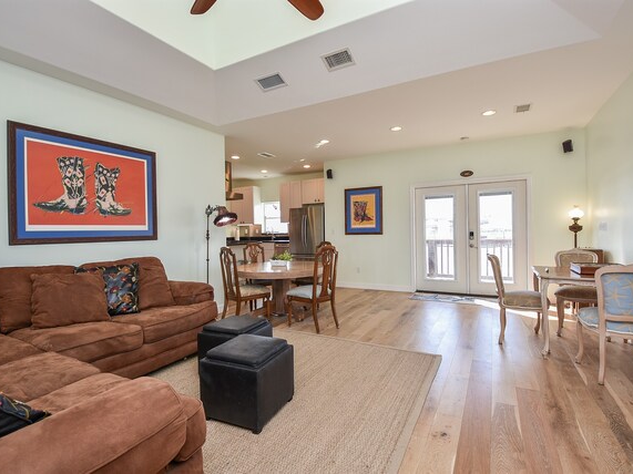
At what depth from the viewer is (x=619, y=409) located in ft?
6.45

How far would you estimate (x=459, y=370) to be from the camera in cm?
261

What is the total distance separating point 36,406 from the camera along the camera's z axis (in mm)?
1390

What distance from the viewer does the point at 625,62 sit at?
2.81m

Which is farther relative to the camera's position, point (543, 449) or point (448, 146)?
point (448, 146)

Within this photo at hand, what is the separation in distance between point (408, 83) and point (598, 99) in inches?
93.6

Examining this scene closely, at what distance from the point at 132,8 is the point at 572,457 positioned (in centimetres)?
440

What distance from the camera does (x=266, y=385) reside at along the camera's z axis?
1.90 m

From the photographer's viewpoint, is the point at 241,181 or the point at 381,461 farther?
the point at 241,181

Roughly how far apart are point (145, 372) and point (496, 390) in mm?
2679

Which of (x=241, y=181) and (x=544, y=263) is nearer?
(x=544, y=263)

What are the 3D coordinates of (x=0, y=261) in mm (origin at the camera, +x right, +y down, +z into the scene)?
(-2612, 206, 2716)

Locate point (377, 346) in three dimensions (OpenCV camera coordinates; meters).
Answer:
(0.62, 1.10, 3.17)

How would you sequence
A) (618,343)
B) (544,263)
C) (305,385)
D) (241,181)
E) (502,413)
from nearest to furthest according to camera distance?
(502,413), (305,385), (618,343), (544,263), (241,181)

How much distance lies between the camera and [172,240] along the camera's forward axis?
4.09 metres

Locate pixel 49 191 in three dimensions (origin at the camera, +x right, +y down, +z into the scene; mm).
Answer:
(-2424, -419, 2965)

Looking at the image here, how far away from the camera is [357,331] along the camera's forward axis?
12.0 ft

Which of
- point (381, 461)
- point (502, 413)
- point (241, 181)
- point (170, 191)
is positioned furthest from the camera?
point (241, 181)

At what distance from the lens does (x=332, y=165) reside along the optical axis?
662cm

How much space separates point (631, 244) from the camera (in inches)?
120

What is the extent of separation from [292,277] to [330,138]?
264 cm

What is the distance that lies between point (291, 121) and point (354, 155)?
7.43ft

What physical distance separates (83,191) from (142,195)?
0.59m
